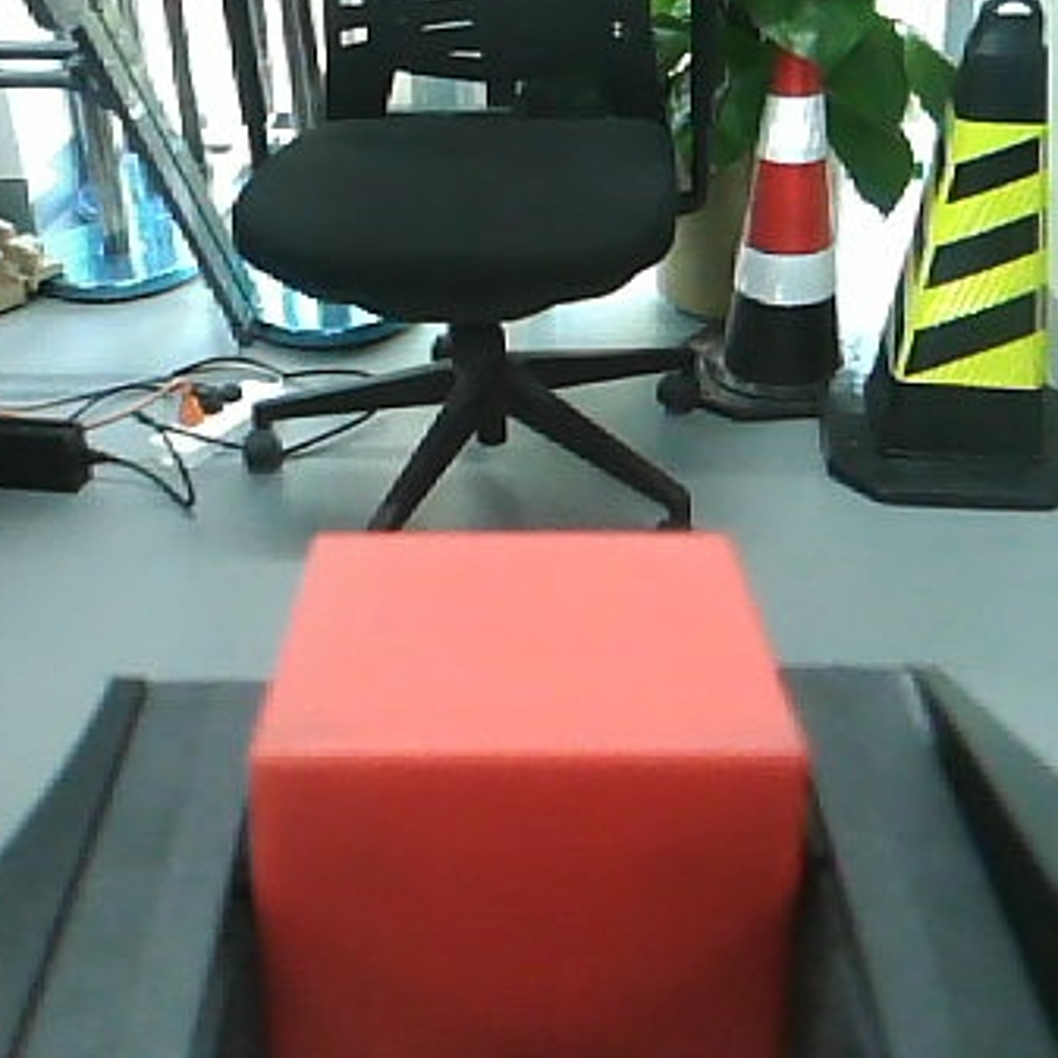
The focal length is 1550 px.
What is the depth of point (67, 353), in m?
2.464
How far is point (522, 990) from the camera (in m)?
0.086
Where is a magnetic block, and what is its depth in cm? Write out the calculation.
Position in the image: (529, 795)
Endpoints: (252, 846), (802, 846)
Span in pixels = 802 − 252 = 550 px
True span ≈ 2.9 cm
Distance = focal length × true span / span in pixels = 1550 × 2.9 / 550 = 8.2 cm
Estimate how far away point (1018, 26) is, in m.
1.770
